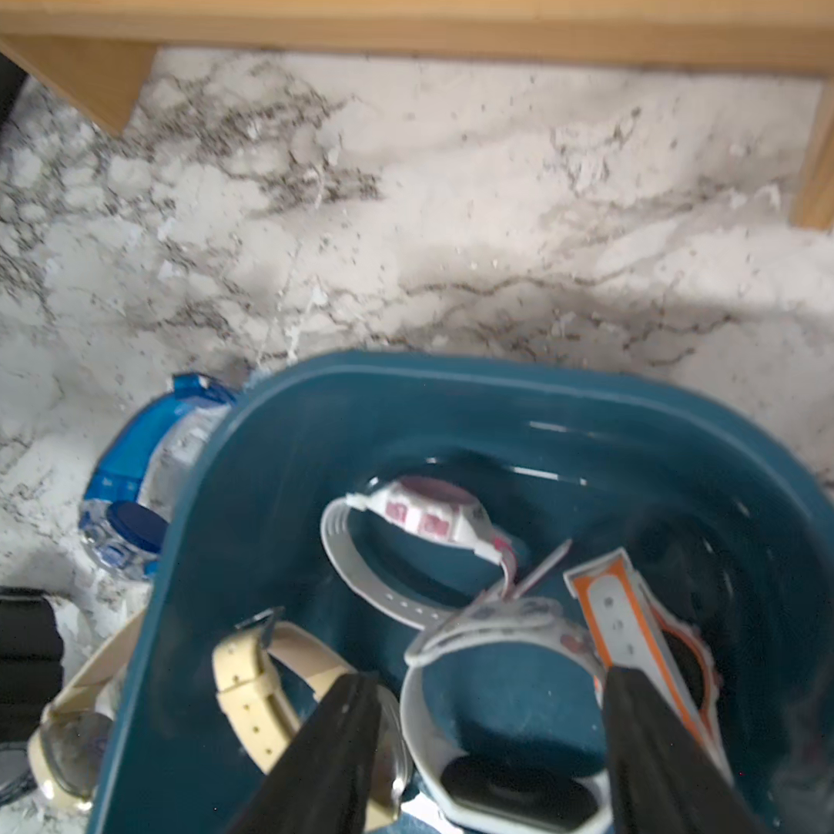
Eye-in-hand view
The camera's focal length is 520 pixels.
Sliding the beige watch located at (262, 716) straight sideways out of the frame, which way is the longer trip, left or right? Right.
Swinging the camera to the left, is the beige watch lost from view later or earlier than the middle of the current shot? Later.
